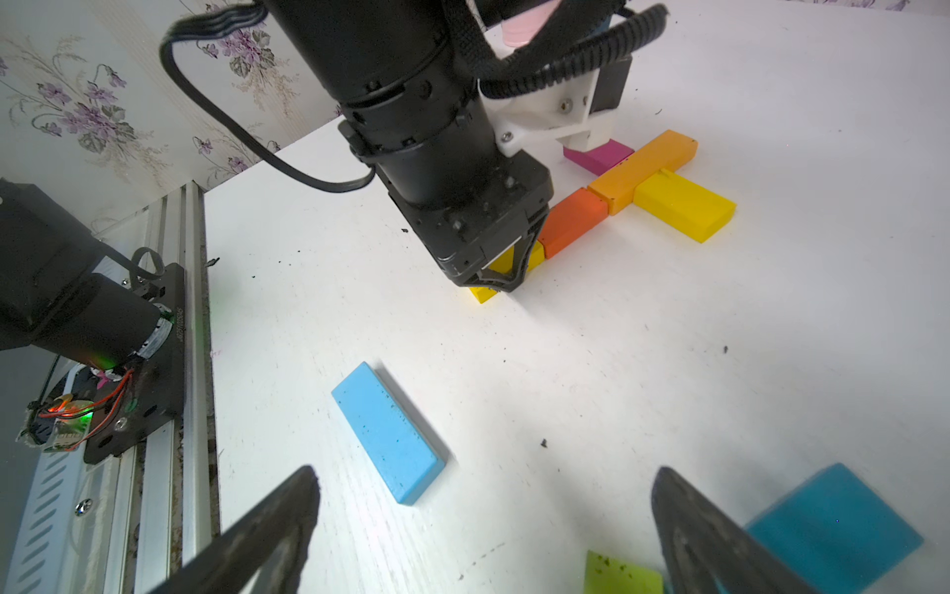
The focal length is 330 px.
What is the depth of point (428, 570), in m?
0.166
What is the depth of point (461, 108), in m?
0.138
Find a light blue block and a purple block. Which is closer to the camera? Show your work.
Light blue block: pixel (407, 463), depth ≈ 18.4 cm
Purple block: pixel (598, 159), depth ≈ 29.0 cm
Depths: 18.4 < 29.0
Closer: light blue block
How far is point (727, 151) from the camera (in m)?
0.274
